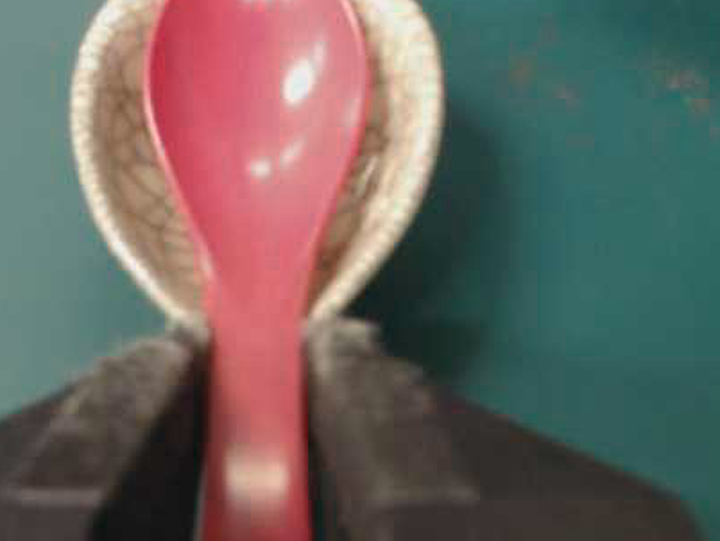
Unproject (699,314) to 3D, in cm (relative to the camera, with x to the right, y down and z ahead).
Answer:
(6.0, 0.8, 21.0)

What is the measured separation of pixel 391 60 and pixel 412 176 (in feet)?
0.10

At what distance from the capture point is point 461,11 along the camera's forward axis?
25.6 cm

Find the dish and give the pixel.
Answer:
[111,158]

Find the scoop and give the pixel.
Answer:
[258,67]

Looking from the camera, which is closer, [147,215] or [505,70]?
[147,215]

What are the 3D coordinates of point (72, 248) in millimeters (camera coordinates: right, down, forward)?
(-54, -4, 215)

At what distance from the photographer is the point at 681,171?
23.0cm

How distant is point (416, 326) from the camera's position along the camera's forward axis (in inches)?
8.11

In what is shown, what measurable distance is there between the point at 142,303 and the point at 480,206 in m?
0.07

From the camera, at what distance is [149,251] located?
0.20 meters

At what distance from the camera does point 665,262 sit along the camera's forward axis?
0.22 meters

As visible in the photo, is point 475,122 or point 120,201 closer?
point 120,201

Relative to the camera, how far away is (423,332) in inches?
8.09

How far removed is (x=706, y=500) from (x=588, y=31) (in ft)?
0.36

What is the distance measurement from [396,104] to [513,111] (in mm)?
39

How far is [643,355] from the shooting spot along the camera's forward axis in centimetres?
20.4

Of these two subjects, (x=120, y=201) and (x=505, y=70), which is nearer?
(x=120, y=201)

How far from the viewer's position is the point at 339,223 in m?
0.20
